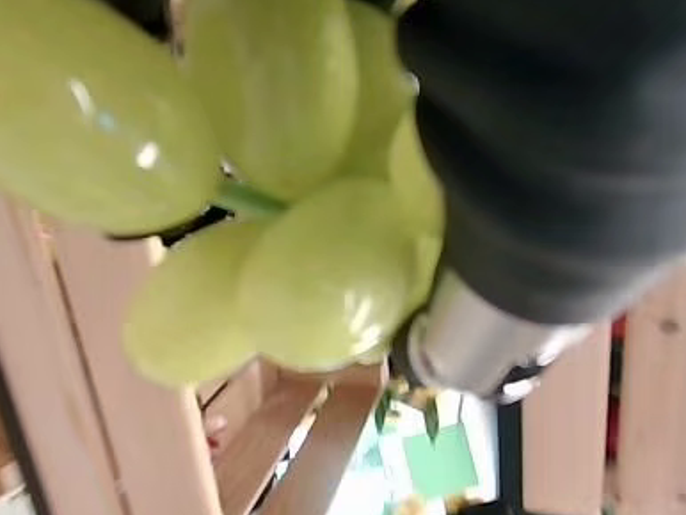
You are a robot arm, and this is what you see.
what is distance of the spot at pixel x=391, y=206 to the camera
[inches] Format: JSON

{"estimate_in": 3.4}

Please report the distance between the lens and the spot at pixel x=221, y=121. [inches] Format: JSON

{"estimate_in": 3.4}

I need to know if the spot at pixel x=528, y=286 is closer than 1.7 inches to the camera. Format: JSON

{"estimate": false}

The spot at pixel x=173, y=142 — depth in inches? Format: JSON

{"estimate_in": 3.2}

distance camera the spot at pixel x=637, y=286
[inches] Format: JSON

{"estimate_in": 2.5}

